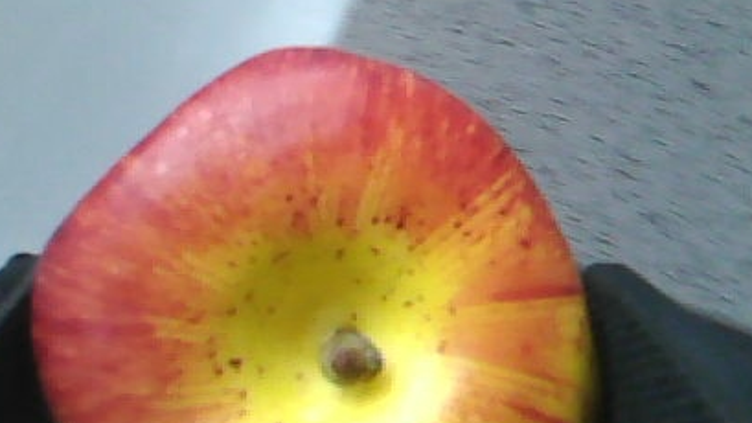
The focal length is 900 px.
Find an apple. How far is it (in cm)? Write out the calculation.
Location: (313, 342)
Endpoints: (34, 308), (585, 308)
Span in the image = 585 - 34 = 551 px
Real span ≈ 6.4 cm
Distance = focal length * real span / span in the image = 900 * 6.4 / 551 = 10.5 cm
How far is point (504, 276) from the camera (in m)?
0.105
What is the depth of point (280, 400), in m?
0.099
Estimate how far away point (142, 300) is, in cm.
10.0
